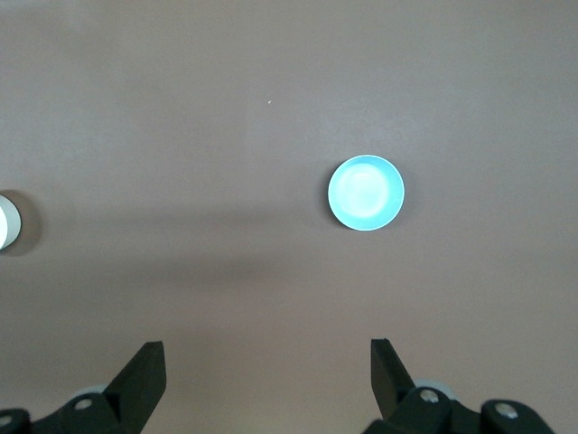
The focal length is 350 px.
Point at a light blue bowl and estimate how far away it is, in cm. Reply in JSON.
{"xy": [366, 193], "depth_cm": 58.9}
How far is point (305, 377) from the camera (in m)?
0.65
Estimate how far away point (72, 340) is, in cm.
65.4
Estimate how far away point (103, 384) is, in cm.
66.6
